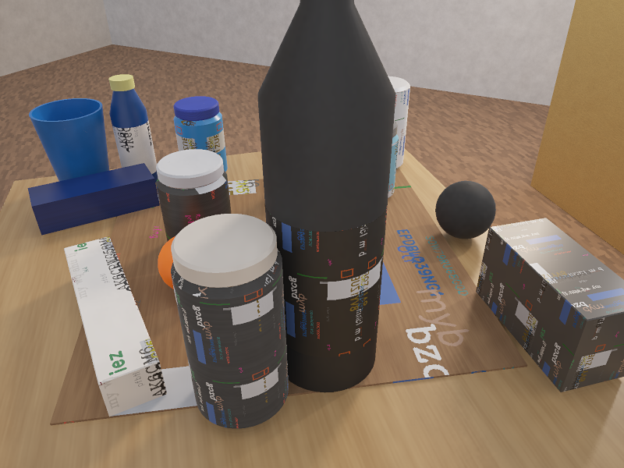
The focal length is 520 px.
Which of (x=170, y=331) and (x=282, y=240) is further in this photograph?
(x=170, y=331)

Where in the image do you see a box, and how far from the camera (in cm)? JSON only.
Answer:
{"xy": [555, 302], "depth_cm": 40.9}

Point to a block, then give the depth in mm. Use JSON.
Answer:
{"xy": [93, 197], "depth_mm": 635}

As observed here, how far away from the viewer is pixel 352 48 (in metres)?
0.297

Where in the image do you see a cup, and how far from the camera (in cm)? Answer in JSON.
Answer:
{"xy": [72, 137], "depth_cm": 64.8}

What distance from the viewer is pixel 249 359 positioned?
1.159 feet

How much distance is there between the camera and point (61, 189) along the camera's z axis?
0.638 meters

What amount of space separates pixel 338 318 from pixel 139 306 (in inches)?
9.17

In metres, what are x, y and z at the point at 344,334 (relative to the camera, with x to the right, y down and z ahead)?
(0.024, 0.075, 0.391)

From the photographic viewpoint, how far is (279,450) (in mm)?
383

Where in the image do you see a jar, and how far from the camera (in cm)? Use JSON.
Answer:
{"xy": [232, 317], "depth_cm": 33.0}

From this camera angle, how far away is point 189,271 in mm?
319

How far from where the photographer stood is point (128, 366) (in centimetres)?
39.9

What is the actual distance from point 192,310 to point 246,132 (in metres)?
2.499

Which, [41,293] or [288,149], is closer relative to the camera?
[288,149]

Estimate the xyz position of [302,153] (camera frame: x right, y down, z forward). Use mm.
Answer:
(-6, -48, 313)

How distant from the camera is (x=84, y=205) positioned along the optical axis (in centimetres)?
63.5

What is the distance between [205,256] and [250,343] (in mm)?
68

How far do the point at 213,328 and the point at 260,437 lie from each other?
0.364 feet

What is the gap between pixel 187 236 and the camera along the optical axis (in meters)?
0.344

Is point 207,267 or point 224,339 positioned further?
point 224,339
